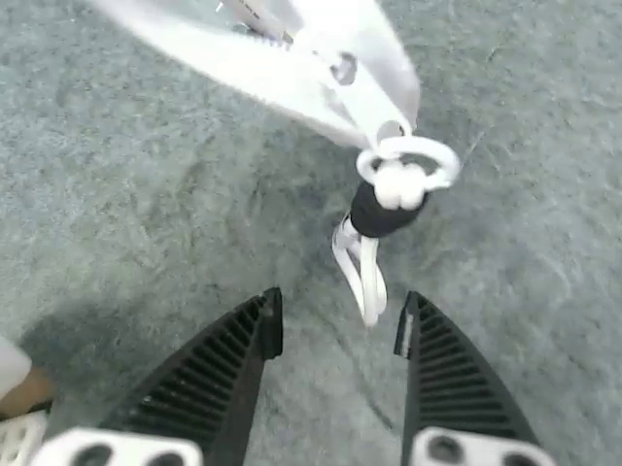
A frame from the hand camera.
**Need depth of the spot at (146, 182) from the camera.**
26.7 cm

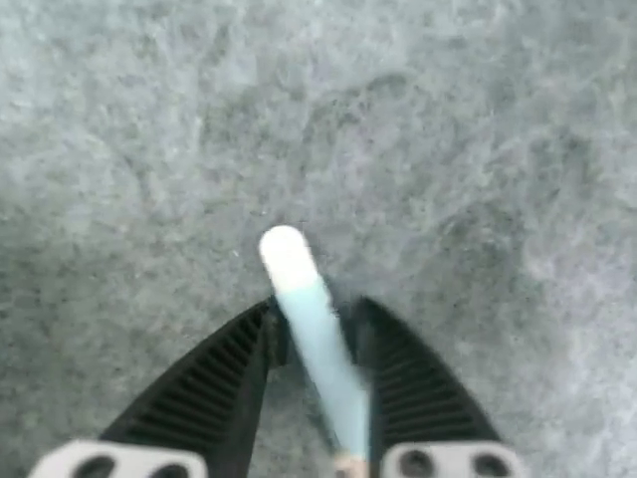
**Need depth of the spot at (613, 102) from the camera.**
12.3 cm

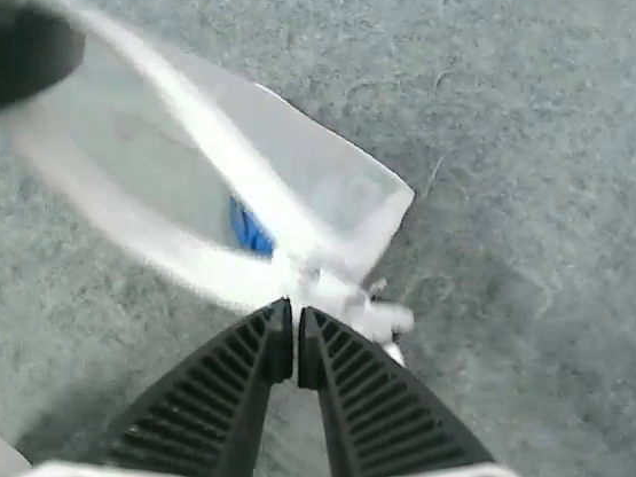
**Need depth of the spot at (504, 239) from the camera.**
30.1 cm

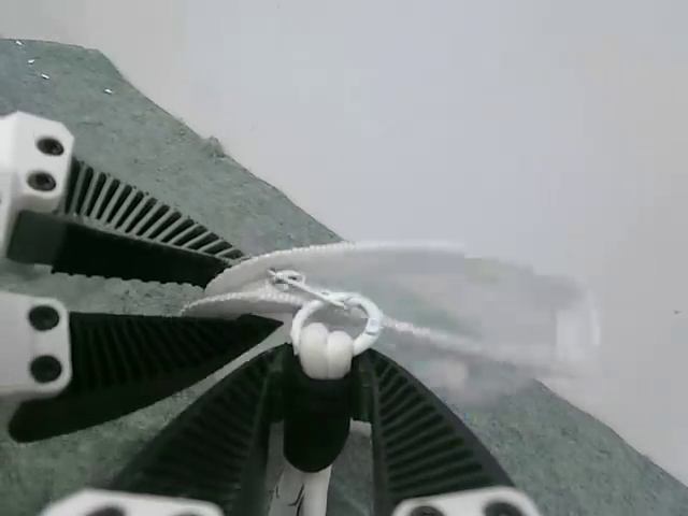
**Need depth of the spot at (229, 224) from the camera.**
45.0 cm

